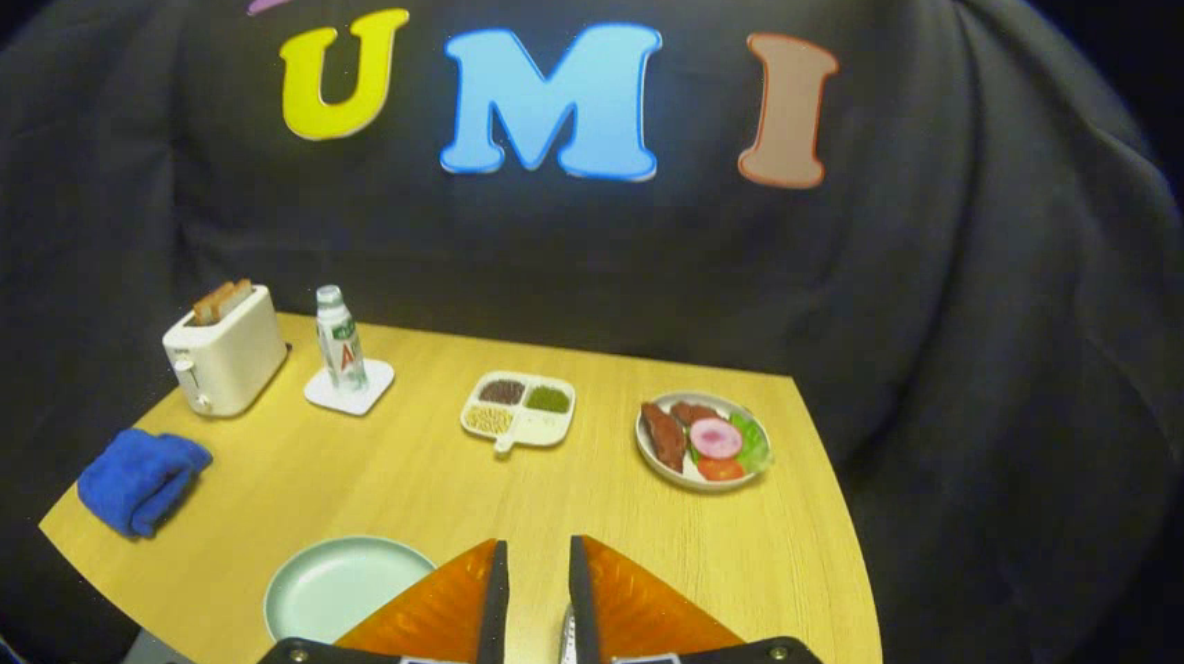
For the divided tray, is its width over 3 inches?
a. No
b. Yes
b
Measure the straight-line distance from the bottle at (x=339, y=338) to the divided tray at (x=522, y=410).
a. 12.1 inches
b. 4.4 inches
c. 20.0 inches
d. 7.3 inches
a
